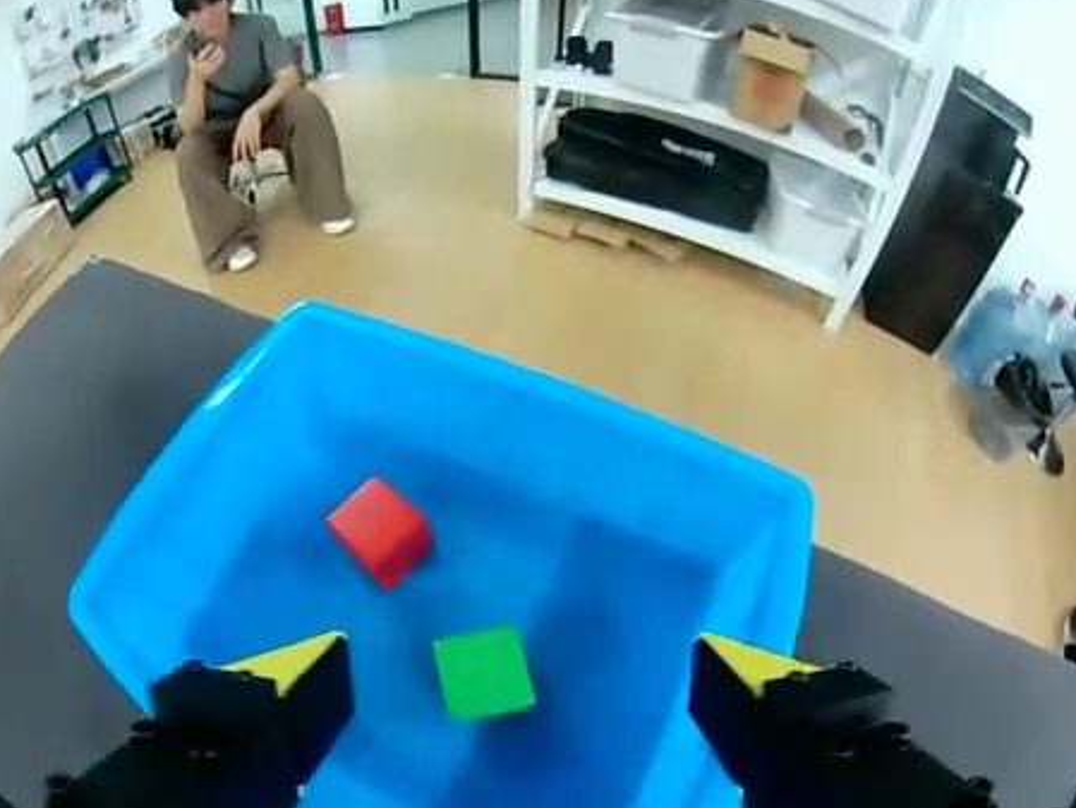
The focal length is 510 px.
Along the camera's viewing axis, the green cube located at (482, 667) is 0.164 meters out.
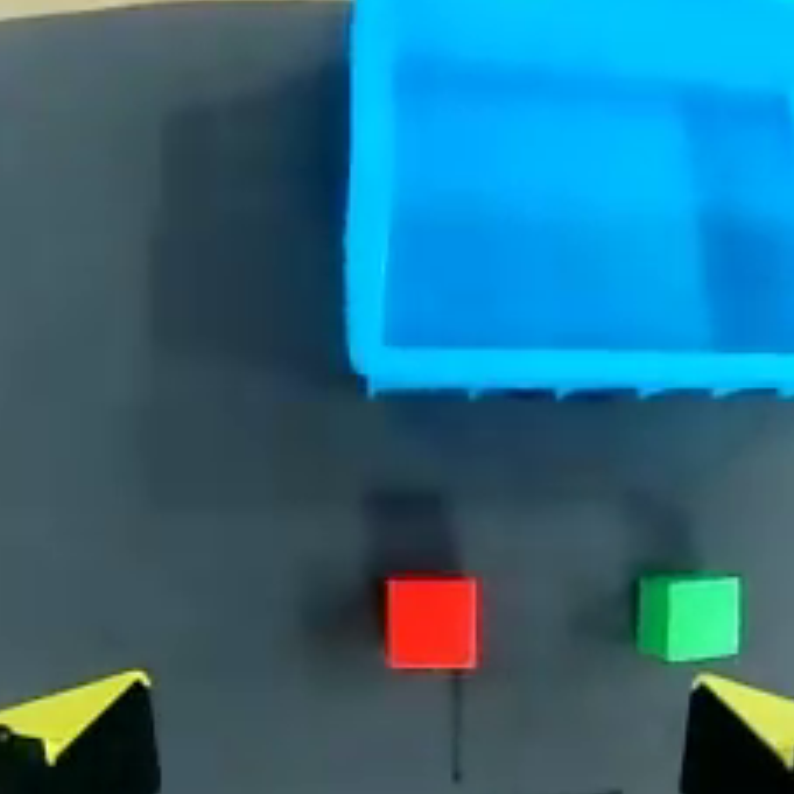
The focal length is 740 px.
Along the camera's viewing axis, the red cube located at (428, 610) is 0.240 meters out.
